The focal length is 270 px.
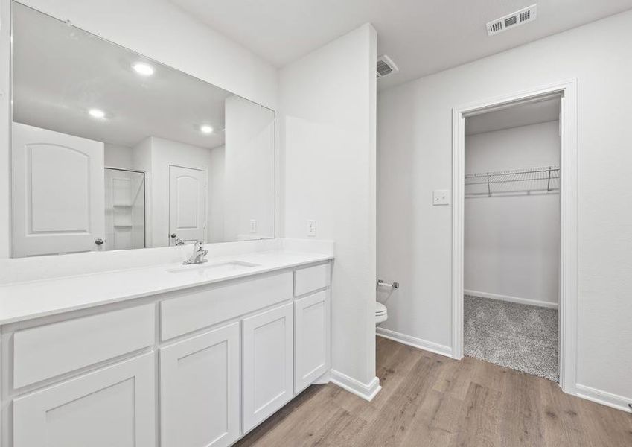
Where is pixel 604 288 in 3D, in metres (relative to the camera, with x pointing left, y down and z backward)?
(-1.79, 0.40, -1.66)

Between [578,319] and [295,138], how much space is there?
90.7 inches

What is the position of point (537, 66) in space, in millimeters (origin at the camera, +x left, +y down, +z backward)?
(-1549, -1098, -1878)

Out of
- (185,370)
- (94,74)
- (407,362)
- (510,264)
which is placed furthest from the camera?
(510,264)

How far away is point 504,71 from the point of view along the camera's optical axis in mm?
2006

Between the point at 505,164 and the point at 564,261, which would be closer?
the point at 564,261

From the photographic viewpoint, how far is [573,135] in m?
1.75

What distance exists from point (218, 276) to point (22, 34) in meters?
1.34

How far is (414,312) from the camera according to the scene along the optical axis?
7.95 ft

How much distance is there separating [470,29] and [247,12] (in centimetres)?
146

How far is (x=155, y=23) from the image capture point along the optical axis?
1.53 metres

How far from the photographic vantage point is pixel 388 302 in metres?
2.58

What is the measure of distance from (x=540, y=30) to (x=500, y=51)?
0.26 metres

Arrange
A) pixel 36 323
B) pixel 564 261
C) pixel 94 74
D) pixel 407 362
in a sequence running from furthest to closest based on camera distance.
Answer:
pixel 407 362, pixel 564 261, pixel 94 74, pixel 36 323

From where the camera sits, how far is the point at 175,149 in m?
1.68

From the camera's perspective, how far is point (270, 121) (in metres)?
2.22

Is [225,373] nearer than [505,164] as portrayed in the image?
Yes

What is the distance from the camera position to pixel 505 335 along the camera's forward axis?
2.59m

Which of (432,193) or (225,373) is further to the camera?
(432,193)

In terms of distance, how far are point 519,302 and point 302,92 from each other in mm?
3818

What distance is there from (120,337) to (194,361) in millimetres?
326

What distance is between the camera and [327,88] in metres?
1.95

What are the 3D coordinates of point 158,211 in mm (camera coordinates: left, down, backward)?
(926, -72, -1581)
